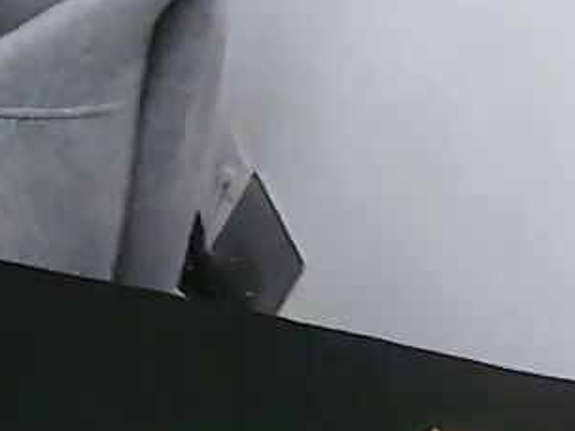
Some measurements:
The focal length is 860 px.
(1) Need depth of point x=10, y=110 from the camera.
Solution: 473 millimeters
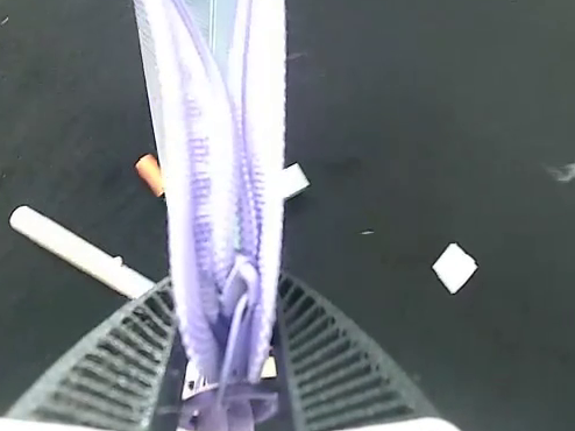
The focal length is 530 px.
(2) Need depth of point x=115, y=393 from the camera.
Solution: 89 millimeters
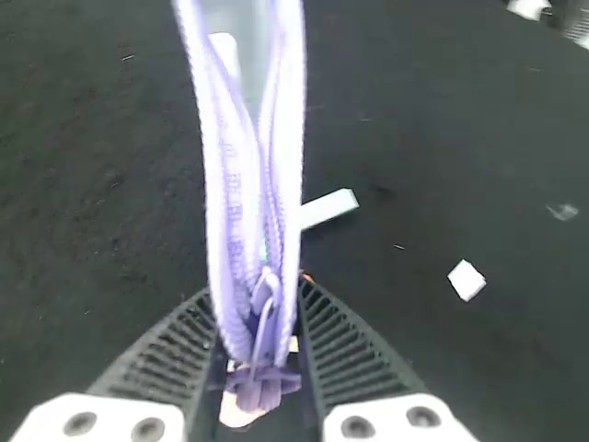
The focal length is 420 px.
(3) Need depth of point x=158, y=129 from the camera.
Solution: 326 millimeters
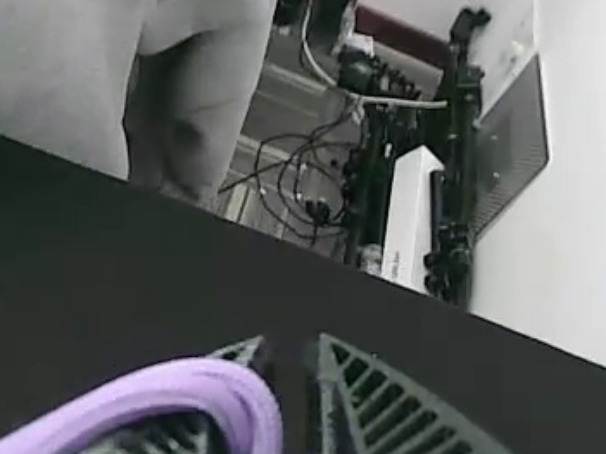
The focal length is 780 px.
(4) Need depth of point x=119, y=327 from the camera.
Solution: 379 millimeters
